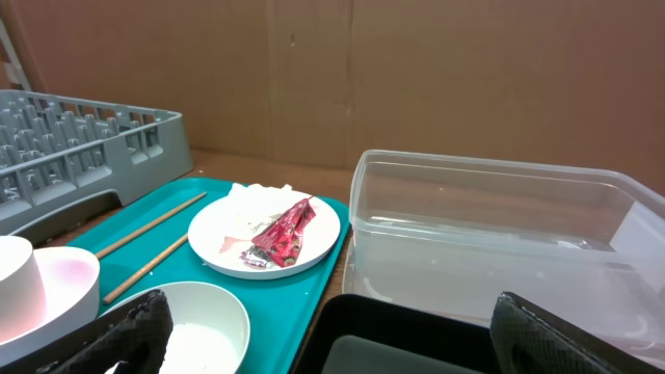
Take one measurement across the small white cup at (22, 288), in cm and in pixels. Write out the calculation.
Physical span: about 6.7 cm
Endpoints: (22, 238), (22, 326)
Apparent span = 326 - 238 = 88 px
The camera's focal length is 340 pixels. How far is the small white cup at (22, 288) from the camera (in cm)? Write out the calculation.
Depth = focal length * physical span / apparent span = 340 * 6.7 / 88 = 25.9 cm
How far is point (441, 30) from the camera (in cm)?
50.4
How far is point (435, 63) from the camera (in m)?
0.526
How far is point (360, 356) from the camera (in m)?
0.282
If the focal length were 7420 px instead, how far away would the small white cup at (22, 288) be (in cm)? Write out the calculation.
Depth = focal length * physical span / apparent span = 7420 * 6.7 / 88 = 564.9 cm
